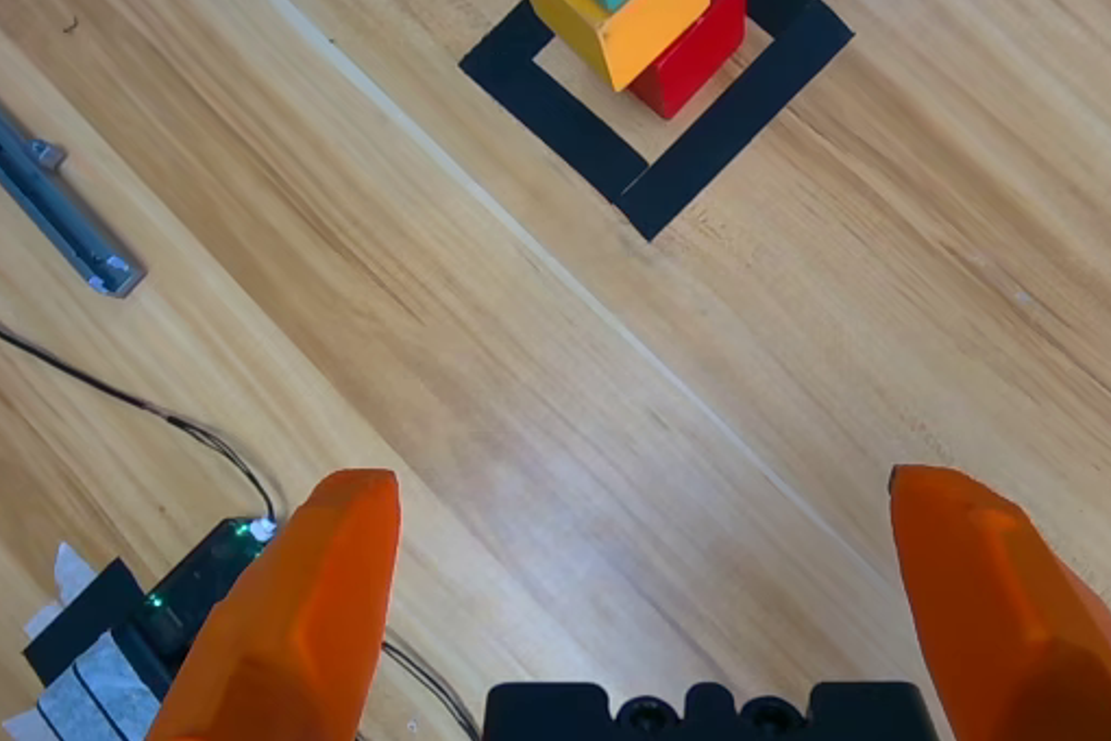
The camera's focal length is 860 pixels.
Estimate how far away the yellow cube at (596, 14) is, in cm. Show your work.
Real size: about 4.9 cm
Endpoints: (533, 8), (689, 24)
Size in pixels = sqrt((689 - 533)^2 + (24 - 8)^2) = 157 px
Depth = focal length * real size / size in pixels = 860 * 4.9 / 157 = 26.8 cm
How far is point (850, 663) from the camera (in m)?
0.288
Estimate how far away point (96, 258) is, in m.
0.323
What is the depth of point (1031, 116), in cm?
28.8
